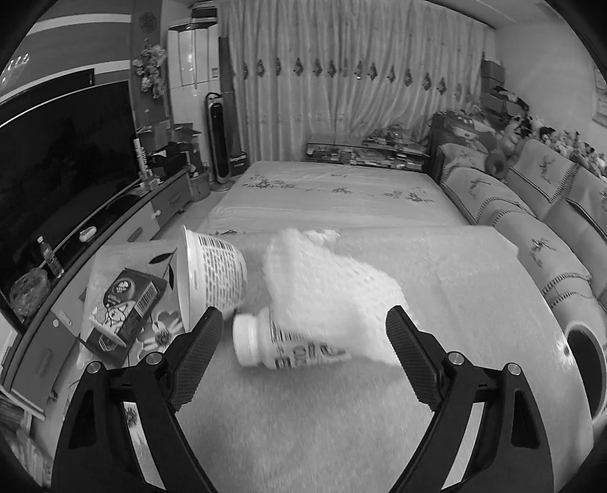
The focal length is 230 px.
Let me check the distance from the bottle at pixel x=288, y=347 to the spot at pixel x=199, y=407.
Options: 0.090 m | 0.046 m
0.090 m
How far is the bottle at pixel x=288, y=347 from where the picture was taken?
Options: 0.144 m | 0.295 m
0.144 m
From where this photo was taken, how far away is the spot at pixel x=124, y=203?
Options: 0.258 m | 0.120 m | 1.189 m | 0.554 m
1.189 m
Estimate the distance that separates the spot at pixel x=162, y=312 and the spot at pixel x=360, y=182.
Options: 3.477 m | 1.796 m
1.796 m
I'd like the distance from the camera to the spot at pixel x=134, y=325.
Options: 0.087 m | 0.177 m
0.177 m
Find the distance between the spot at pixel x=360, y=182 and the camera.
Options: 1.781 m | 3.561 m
1.781 m
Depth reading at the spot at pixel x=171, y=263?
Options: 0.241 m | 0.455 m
0.241 m
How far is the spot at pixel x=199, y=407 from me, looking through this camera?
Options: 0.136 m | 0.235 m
0.136 m
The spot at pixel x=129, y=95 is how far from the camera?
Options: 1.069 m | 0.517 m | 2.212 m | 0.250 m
1.069 m
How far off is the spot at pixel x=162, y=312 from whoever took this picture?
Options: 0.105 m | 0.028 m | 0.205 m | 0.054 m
0.205 m
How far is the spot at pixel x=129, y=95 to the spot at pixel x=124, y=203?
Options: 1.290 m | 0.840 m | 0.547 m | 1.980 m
0.840 m
